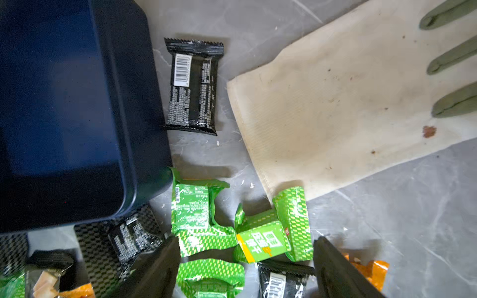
Question: how much left or right till im lined up with the black cookie packet at (x=196, y=55)
Roughly is fine.
Answer: left by 45 mm

Question: In the direction the gripper is pointing, how far off is the black cookie packet at (x=196, y=55)? Roughly is fine.
Answer: around 116 mm

Question: To point directly at the black cookie packet at (x=196, y=55), which way does the arm need to shift in the wrist camera view, upward or downward?
Answer: up

